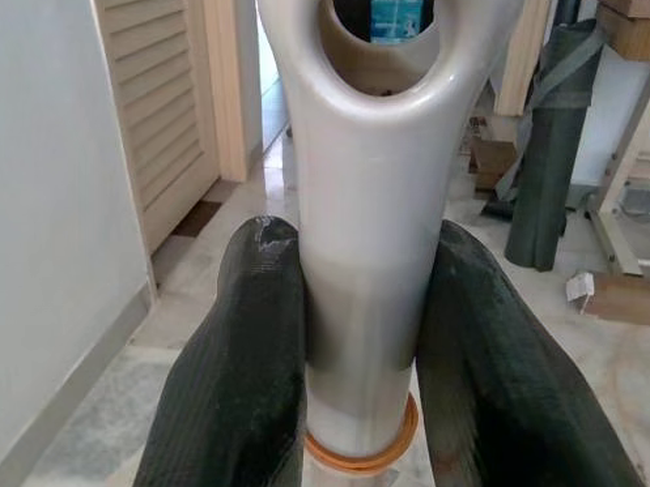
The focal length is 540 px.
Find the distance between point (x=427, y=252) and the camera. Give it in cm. 7.6 centimetres, roughly.
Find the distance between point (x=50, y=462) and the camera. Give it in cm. 93.8 centimetres, roughly.
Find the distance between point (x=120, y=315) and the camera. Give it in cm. 114.6 centimetres, roughly.
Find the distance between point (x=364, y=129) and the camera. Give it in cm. 6.2 centimetres, roughly.
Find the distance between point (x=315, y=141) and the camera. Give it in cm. 6.5 centimetres, roughly.
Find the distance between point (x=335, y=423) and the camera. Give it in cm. 10.0 centimetres, roughly.
